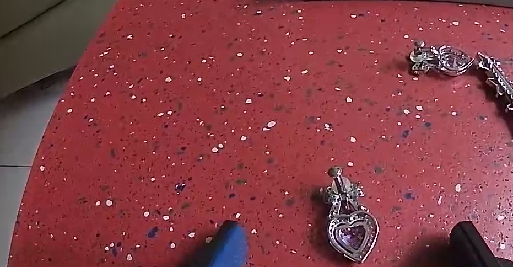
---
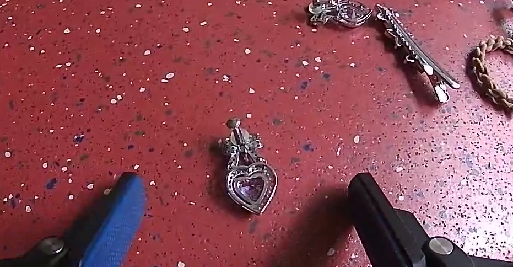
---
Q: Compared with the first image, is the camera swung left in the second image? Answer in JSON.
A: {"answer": "no"}
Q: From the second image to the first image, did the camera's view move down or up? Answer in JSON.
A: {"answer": "up"}
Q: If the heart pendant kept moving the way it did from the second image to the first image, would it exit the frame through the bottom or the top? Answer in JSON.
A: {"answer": "the bottom"}
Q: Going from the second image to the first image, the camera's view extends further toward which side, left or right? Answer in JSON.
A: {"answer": "left"}
